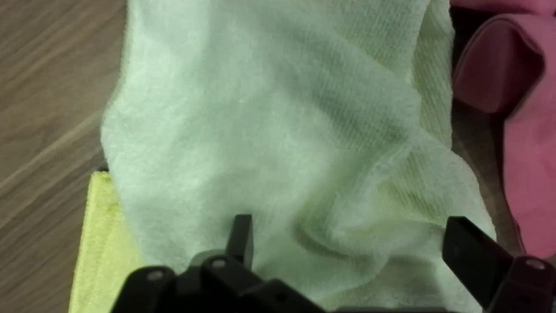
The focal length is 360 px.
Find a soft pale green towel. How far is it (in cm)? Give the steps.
Location: (261, 122)
Edges: (106, 158), (462, 158)
Size in the image = 462 - 106 = 356 px
True size ≈ 17.7 cm
Depth = focal length * true size / size in the image = 360 * 17.7 / 356 = 17.9 cm
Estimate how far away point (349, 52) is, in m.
0.16
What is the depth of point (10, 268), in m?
0.23
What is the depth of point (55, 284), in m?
0.23
